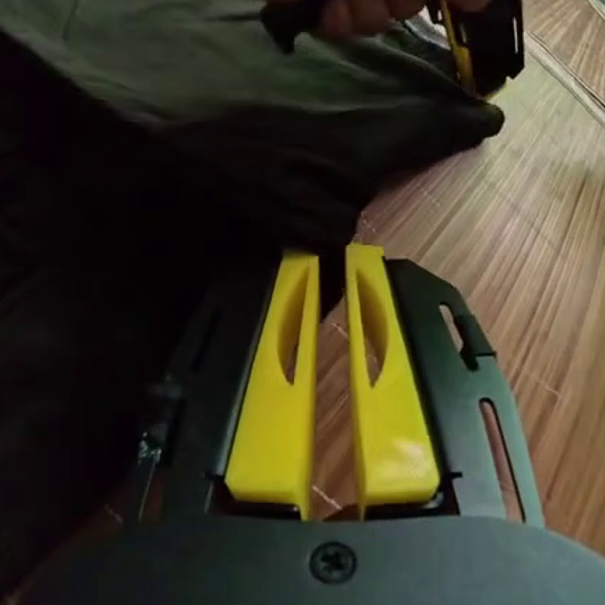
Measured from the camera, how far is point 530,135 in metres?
0.304

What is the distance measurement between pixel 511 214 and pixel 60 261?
0.957 ft

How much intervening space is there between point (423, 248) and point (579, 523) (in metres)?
0.210

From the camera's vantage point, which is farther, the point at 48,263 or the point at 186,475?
the point at 48,263

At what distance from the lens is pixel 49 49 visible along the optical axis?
0.616ft

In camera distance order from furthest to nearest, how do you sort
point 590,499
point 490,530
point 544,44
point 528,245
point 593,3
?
1. point 593,3
2. point 544,44
3. point 528,245
4. point 590,499
5. point 490,530

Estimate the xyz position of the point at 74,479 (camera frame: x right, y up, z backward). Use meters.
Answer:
(-0.096, -0.074, -0.140)

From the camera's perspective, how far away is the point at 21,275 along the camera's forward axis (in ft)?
0.524

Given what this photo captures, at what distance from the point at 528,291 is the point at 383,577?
0.246 metres

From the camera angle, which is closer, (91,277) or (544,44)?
(91,277)

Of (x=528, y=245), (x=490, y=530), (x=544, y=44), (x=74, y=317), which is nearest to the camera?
(x=490, y=530)

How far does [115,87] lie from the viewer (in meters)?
0.193

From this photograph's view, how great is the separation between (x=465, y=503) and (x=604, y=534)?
257 millimetres

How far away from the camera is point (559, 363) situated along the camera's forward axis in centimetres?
22.4

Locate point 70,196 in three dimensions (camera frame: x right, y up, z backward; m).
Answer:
(-0.119, 0.051, -0.176)

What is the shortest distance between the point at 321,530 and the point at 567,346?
0.254 metres

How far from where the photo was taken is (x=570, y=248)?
26.5 centimetres

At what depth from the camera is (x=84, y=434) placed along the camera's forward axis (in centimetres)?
14.7

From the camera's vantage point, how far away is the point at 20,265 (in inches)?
6.31

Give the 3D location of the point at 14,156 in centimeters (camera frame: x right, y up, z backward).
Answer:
(-15.9, 7.5, -17.2)

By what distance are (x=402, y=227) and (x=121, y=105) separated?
0.181 m

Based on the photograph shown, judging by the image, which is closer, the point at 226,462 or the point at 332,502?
the point at 226,462

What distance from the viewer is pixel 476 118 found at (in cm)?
25.1
